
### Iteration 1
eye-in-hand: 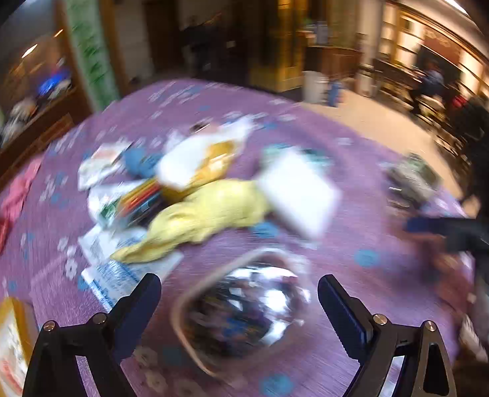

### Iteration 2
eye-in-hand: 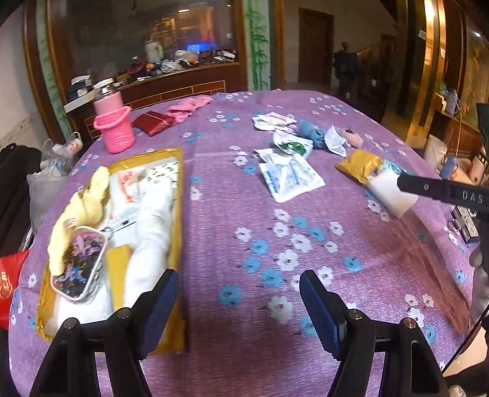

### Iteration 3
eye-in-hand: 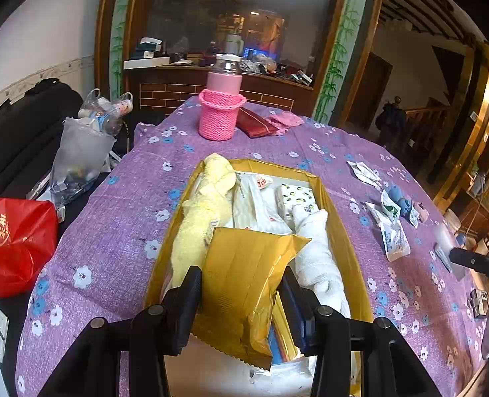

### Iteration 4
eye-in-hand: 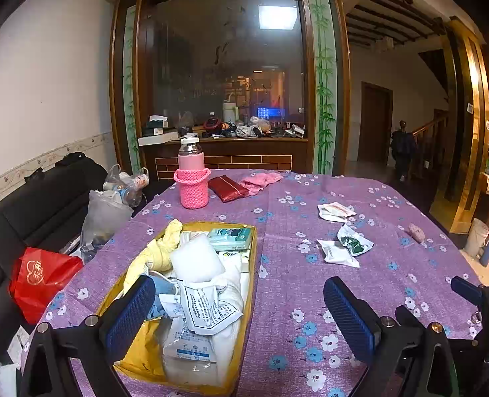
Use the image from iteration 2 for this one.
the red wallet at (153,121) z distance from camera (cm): 49.4
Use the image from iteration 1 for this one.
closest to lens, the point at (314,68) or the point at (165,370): point at (165,370)
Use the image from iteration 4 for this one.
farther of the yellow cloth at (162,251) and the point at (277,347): yellow cloth at (162,251)
